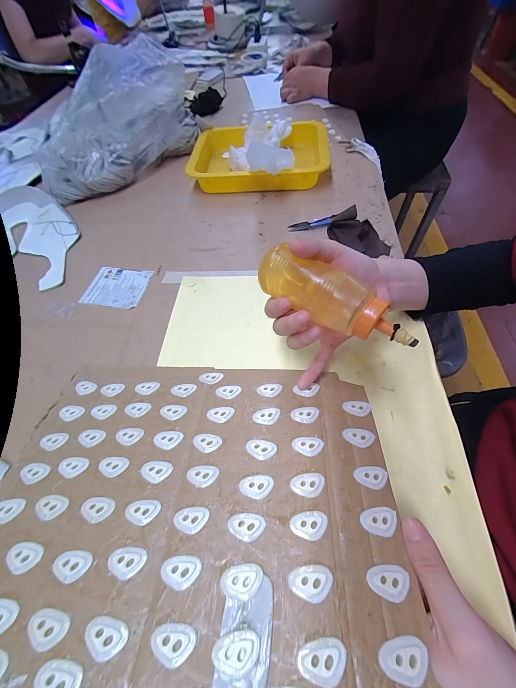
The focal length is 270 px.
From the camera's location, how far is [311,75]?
2.456ft

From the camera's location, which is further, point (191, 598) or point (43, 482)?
point (43, 482)

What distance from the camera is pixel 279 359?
31.3 cm

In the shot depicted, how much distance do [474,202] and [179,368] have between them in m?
2.105

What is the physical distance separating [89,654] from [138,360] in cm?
23.9

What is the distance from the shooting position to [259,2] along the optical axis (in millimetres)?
1423

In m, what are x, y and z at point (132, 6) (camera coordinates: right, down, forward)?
(-0.443, -1.187, 0.961)

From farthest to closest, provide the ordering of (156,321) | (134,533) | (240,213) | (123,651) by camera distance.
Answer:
(240,213) > (156,321) > (134,533) > (123,651)

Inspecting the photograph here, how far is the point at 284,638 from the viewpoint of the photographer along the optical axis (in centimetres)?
15.3

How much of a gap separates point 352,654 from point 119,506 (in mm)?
175

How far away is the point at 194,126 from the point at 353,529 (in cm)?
72.0

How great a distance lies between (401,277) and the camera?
0.921 ft

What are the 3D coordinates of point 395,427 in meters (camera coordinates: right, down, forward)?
(0.135, 0.082, 0.267)

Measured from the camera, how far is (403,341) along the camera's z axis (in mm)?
210

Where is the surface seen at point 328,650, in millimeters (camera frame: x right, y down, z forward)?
(38, 165, 147)

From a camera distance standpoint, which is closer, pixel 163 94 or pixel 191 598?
pixel 191 598

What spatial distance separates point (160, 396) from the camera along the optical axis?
11.20 inches

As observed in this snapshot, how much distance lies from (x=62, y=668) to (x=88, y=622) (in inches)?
0.75

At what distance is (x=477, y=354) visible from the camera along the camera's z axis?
1.056 metres

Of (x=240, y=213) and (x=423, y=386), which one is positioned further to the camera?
(x=240, y=213)

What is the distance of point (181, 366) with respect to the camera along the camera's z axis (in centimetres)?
32.0

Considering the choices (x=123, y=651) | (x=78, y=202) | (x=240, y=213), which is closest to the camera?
(x=123, y=651)

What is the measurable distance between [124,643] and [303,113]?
105.5 centimetres
